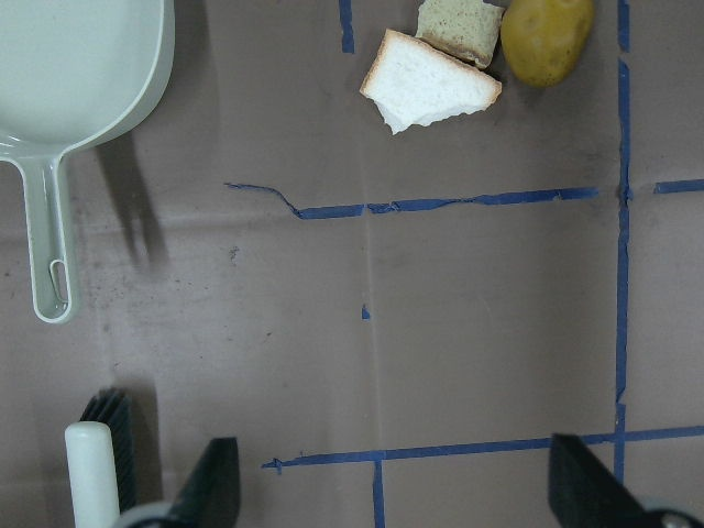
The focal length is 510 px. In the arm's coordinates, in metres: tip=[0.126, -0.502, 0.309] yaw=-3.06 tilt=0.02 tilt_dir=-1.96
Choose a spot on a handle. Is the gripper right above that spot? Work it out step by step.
Handle: at (50, 235)
Going straight down, the gripper lands at: (365, 294)
Error right in the picture ≈ -0.242 m
Error up in the picture ≈ 0.063 m
Picture right, in the arm's axes = (cos(yaw), sin(yaw)) = (cos(-3.06), sin(-3.06)) = (-0.997, -0.082)
Picture up, in the arm's axes = (-sin(yaw), cos(yaw)) = (0.082, -0.997)
Move = error right * picture right + error up * picture up = -0.242 * (-0.997, -0.082) + 0.063 * (0.082, -0.997) = (0.246, -0.043) m
Goal = tip + move = (0.126, -0.502) + (0.246, -0.043) = (0.372, -0.545) m
Length of the move = sqrt(0.246^2 + (-0.043)^2) = 0.250 m
Lined up (within 0.02 m)? 0.250 >= 0.02, so no
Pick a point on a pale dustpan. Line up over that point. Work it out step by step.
Pale dustpan: at (86, 63)
Going straight down, the gripper lands at: (365, 294)
Error right in the picture ≈ -0.236 m
Error up in the picture ≈ 0.209 m
Picture right, in the arm's axes = (cos(yaw), sin(yaw)) = (cos(-3.06), sin(-3.06)) = (-0.997, -0.082)
Picture up, in the arm's axes = (-sin(yaw), cos(yaw)) = (0.082, -0.997)
Move = error right * picture right + error up * picture up = -0.236 * (-0.997, -0.082) + 0.209 * (0.082, -0.997) = (0.252, -0.189) m
Goal = tip + move = (0.126, -0.502) + (0.252, -0.189) = (0.378, -0.691) m
Length of the move = sqrt(0.252^2 + (-0.189)^2) = 0.315 m
Lined up already (within 0.02 m)? 0.315 >= 0.02, so no
